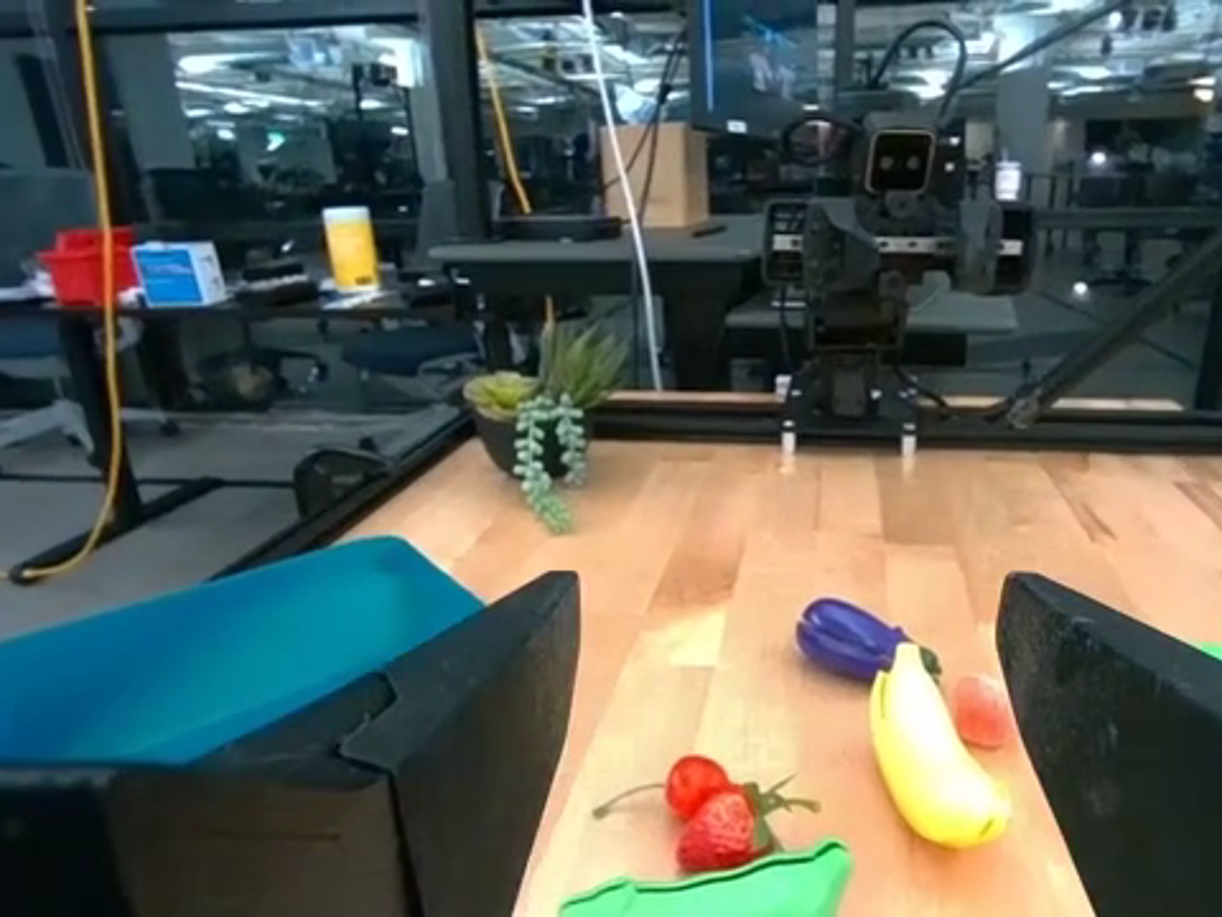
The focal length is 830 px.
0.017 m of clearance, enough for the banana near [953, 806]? No.
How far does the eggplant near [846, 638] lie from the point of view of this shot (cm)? 40 cm.
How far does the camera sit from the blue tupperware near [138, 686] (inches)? 14 in.
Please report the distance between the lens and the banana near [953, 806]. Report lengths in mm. 285 mm.
